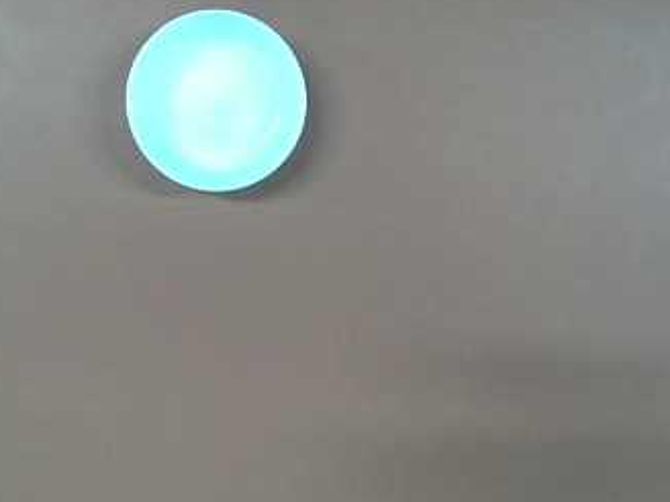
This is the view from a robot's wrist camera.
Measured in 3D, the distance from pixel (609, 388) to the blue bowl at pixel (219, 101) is 367 mm.
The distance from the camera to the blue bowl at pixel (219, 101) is 561 mm.
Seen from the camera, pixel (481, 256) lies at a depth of 599 mm.
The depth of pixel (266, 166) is 557 mm.
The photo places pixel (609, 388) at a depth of 620 mm.
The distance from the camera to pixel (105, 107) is 561 mm.
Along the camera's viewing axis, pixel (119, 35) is 556 mm out.
